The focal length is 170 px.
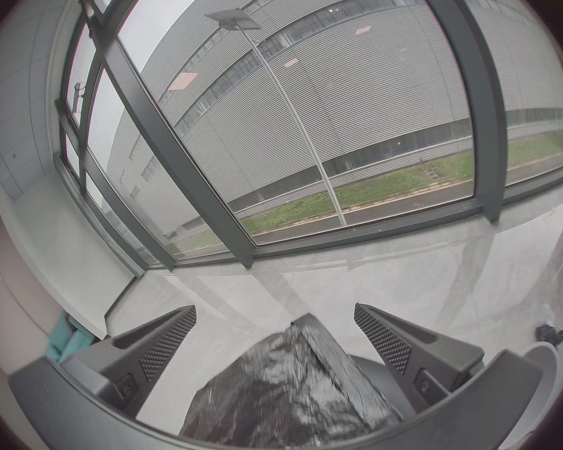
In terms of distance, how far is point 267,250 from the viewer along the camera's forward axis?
3.813ft

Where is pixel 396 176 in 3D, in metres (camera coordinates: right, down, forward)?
(0.532, -0.223, 0.670)

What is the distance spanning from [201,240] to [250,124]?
1.08m

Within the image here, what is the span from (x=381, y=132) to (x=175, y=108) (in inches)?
40.77

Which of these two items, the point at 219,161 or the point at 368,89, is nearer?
the point at 368,89

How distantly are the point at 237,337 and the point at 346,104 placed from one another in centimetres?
117.8

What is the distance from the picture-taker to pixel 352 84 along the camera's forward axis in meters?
0.49

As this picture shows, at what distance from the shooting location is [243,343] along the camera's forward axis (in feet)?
2.32

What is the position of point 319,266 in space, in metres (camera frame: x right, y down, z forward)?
(0.207, 0.225, 0.890)

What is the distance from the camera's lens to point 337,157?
27.43 inches

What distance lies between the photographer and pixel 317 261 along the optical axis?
0.92 metres

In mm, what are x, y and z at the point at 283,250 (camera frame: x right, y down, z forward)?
(13, 170, 1088)

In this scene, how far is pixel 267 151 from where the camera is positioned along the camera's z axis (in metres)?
0.76

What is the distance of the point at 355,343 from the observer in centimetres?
49.8

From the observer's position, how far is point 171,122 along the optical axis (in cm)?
75.5

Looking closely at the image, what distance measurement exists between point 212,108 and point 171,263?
1.92 metres

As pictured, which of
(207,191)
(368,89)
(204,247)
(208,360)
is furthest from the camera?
(204,247)

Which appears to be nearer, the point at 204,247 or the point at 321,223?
the point at 321,223

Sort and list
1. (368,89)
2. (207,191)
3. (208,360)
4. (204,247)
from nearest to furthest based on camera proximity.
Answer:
1. (368,89)
2. (208,360)
3. (207,191)
4. (204,247)

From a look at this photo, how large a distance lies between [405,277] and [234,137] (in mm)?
1000

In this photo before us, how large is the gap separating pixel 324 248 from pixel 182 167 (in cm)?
94.3

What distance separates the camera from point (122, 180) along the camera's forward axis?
47.14 inches

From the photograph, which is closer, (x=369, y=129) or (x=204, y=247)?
(x=369, y=129)
